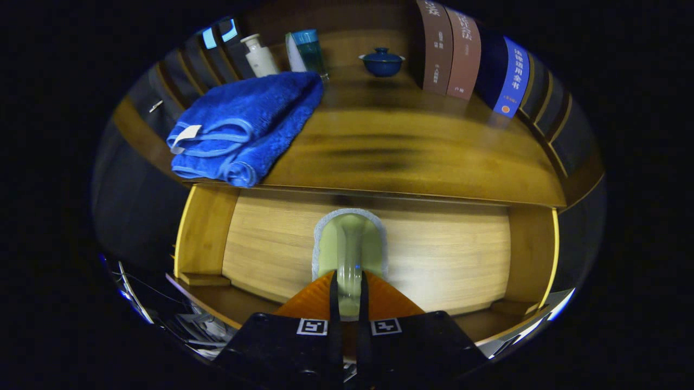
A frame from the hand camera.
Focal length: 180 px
Please tell me the depth of the pale green brush located at 349,244 as seen from the camera. I need it in meters. Reply in plain English.
0.142 m.
Point 418,298 is how far from the camera (meters)? Reply in plain English.
Looks like 0.174 m.
which one closer to camera, the wooden countertop located at 412,157 or the folded blue towel located at 244,127? Reply in plain English.
Should be the folded blue towel.
What's the distance to the open drawer located at 444,254 from the camera position (meters)? Reply in plain English.
It's roughly 0.192 m from the lens.
Find the distance between point 378,108 and the camera. I need it in meters. Reply in plain English.
Depth: 0.193 m.
